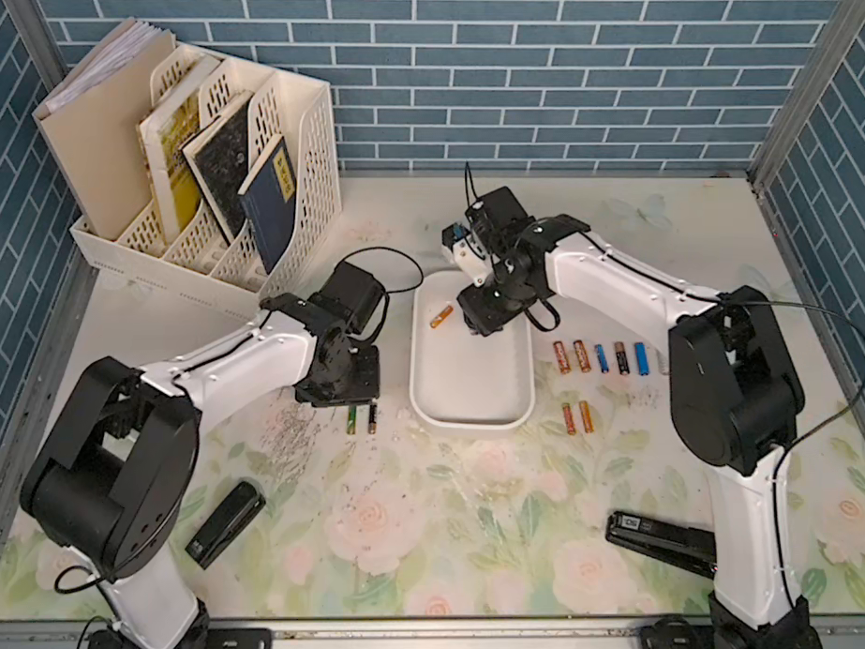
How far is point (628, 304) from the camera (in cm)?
62.5
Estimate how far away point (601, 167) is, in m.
1.275
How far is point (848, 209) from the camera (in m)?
1.037
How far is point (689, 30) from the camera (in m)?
1.053
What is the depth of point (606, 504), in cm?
87.4
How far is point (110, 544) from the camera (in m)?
0.456
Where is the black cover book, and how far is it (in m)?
(216, 159), 0.993 m
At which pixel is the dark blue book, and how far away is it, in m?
(268, 203), 0.996 m
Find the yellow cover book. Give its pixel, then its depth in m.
(162, 134), 0.916 m
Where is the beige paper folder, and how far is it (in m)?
(88, 121), 0.904 m
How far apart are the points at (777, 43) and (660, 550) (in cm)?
76.7
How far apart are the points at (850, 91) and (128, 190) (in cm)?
109.0
